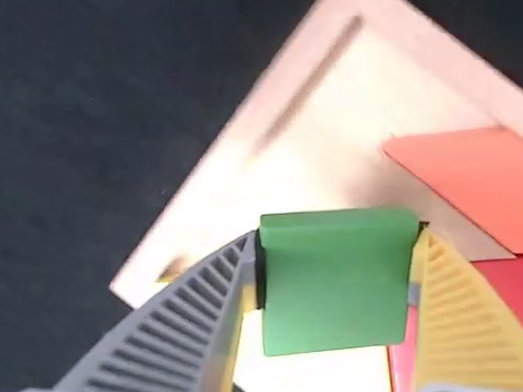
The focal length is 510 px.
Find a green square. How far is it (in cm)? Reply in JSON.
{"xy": [337, 264], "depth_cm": 12.5}
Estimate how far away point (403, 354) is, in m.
0.150
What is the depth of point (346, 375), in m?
0.157
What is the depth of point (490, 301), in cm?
10.2
